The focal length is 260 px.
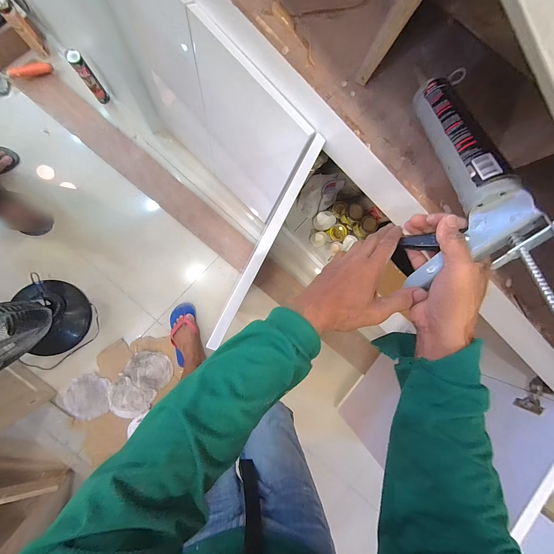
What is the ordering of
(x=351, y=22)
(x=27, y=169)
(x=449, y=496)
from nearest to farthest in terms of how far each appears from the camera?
(x=449, y=496)
(x=351, y=22)
(x=27, y=169)

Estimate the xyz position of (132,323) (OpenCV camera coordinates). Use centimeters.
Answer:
(-61.7, 19.8, 112.6)

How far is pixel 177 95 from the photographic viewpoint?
41.50 inches

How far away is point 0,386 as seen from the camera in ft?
2.665

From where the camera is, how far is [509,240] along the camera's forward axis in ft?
0.867

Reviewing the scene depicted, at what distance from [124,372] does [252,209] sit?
2.874ft

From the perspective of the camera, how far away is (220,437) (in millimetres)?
230

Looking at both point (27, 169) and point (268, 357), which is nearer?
point (268, 357)

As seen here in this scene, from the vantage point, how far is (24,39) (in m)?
0.958

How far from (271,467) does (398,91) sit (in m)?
0.769

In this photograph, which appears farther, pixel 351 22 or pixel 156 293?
pixel 156 293

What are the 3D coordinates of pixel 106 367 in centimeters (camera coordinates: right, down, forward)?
(-69.5, 36.7, 107.1)

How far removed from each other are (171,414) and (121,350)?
101.5 centimetres

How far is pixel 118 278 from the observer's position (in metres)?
1.147

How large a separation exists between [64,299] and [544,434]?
60.36 inches

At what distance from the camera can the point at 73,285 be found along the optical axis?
1.065 metres

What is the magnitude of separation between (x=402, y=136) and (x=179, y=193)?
89.1cm

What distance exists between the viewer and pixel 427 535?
0.828 ft

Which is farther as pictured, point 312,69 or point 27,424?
point 27,424

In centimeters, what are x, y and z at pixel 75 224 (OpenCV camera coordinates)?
(-84.5, -22.1, 110.1)

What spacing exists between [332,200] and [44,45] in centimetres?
128.3

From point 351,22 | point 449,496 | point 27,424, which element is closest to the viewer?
point 449,496

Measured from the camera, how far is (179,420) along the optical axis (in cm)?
22.5
